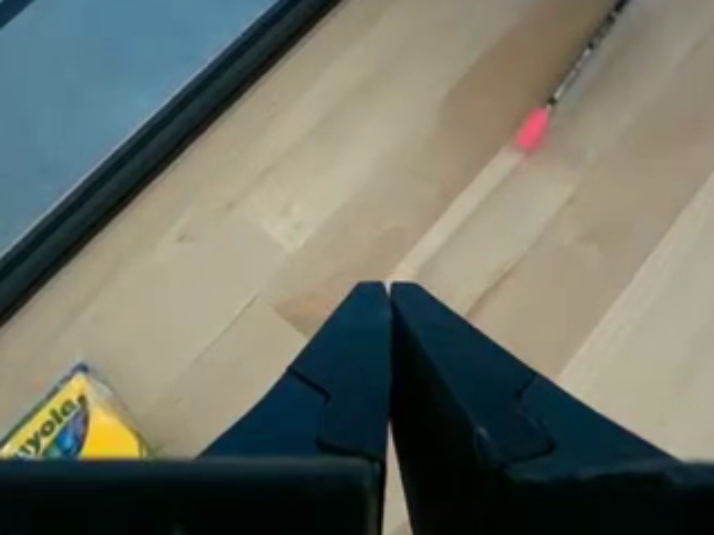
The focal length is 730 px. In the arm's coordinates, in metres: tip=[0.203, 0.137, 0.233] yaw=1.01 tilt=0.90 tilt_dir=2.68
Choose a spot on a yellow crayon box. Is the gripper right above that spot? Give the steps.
Yellow crayon box: pixel (74, 422)
Where the gripper would land: (415, 525)
Offset right in the image: about -0.153 m
Offset up in the image: about 0.043 m
Image right, in the arm's axes = (cos(yaw), sin(yaw)) = (cos(1.01), sin(1.01)) = (0.532, 0.847)
Image up, in the arm's axes = (-sin(yaw), cos(yaw)) = (-0.847, 0.532)
Move = offset right * image right + offset up * image up = -0.153 * (0.532, 0.847) + 0.043 * (-0.847, 0.532) = (-0.118, -0.107) m
Target = tip + move = (0.203, 0.137) + (-0.118, -0.107) = (0.085, 0.030) m
Length of the move = sqrt((-0.118)^2 + (-0.107)^2) = 0.159 m
Lined up (within 0.02 m)? 0.159 >= 0.02, so no
